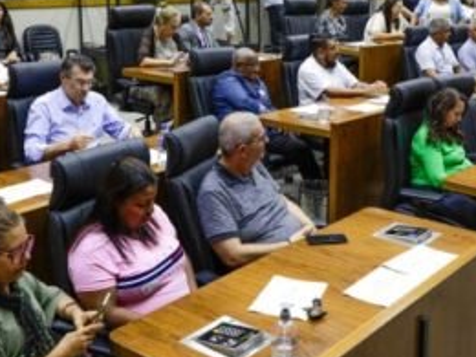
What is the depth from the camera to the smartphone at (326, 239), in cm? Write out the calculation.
Opposite edges: (305, 239), (347, 238)
Real size across the view ≈ 15.0 cm
Size in the image = √((347 - 305)² + (239 - 238)²) = 42 px
Focal length ≈ 770 px
Depth = focal length · real size / size in the image = 770 · 15.0 / 42 = 275.0 cm
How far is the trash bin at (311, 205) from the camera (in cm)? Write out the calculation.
Opposite edges: (318, 179), (318, 226)
Real size across the view ≈ 28.4 cm
Size in the image = 226 - 179 = 47 px
Depth = focal length · real size / size in the image = 770 · 28.4 / 47 = 465.3 cm
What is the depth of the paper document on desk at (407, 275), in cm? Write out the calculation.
Opposite edges: (344, 292), (457, 255)
Real size across the view ≈ 37.3 cm
Size in the image = √((457 - 344)² + (292 - 255)²) = 119 px
Depth = focal length · real size / size in the image = 770 · 37.3 / 119 = 241.4 cm
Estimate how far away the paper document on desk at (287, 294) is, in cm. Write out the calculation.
Opposite edges: (249, 310), (327, 284)
Real size across the view ≈ 24.7 cm
Size in the image = √((327 - 249)² + (310 - 284)²) = 82 px
Depth = focal length · real size / size in the image = 770 · 24.7 / 82 = 231.9 cm
